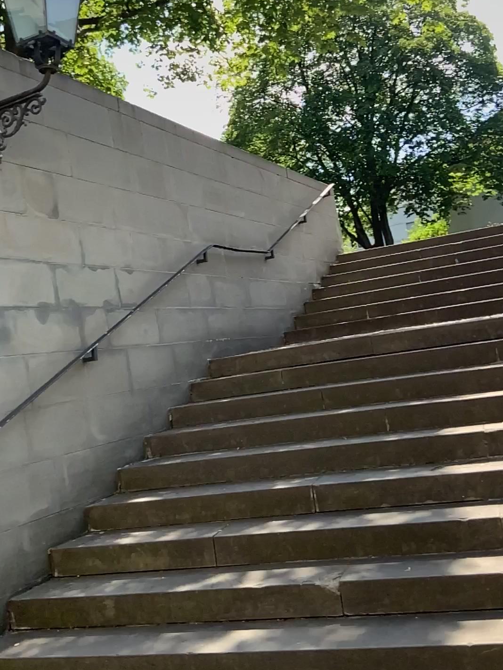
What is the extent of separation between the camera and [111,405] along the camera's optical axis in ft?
16.1

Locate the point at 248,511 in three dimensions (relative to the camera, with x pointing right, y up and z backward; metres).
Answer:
(-0.01, -0.94, -4.09)

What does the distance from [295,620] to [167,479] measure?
145 cm

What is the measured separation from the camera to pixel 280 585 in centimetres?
352

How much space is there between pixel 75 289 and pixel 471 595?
2916mm

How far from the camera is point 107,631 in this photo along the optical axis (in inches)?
139

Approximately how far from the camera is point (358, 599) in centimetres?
332

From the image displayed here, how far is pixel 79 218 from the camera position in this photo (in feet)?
16.2

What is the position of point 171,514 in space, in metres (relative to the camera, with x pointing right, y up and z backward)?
(-0.44, -0.98, -4.18)

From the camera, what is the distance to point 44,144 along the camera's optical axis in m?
4.83

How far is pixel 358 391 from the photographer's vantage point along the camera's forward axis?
196 inches

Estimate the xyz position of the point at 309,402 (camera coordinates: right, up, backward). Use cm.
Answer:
(38, -44, -503)

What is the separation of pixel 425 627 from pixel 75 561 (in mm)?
1816

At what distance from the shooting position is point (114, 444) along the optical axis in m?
4.84

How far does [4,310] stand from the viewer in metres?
4.16
